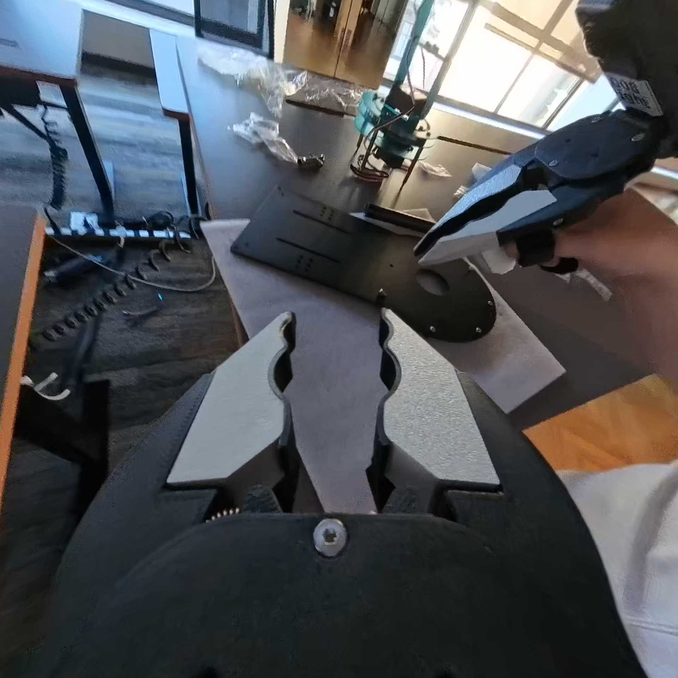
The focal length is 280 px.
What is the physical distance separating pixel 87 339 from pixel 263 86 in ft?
4.057

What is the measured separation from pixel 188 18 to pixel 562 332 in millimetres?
3673

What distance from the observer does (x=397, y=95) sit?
37.5 cm

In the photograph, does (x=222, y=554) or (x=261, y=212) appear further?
(x=261, y=212)

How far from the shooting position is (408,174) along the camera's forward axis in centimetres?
43.3

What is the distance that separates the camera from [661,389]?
2.188m

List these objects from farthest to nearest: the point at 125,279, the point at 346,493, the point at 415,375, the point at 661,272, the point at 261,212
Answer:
the point at 125,279
the point at 261,212
the point at 661,272
the point at 346,493
the point at 415,375

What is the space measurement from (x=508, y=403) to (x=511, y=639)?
26.8 cm

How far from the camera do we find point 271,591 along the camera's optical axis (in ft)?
0.144

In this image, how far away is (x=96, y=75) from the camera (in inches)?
86.03

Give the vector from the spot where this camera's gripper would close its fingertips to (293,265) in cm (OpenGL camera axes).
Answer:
(-4.3, 5.6, -11.9)

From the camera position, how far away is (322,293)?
26.9 centimetres

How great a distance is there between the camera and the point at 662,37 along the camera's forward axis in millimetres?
145

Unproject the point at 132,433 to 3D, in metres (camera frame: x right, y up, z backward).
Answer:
(-0.762, -0.347, -1.049)

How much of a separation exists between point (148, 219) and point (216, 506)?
6.250 ft

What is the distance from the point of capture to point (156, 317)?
1317 mm

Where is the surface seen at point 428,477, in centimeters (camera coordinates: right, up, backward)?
(2.0, -3.1, -6.4)

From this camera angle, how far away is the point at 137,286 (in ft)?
4.499

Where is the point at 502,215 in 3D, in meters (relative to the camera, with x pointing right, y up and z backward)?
(0.125, 0.094, -0.217)

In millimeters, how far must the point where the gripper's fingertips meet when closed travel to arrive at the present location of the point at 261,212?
207

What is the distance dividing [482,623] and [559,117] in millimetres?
6691

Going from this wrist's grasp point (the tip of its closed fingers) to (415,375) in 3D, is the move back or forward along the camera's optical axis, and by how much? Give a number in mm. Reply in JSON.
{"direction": "back", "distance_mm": 61}

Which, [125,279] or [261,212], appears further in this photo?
[125,279]

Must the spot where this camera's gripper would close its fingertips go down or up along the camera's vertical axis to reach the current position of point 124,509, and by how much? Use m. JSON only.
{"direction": "down", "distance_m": 0.049}

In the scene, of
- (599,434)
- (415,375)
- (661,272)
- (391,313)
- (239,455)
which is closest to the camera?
(239,455)

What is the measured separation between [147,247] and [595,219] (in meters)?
1.811

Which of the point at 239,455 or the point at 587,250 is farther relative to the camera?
the point at 587,250
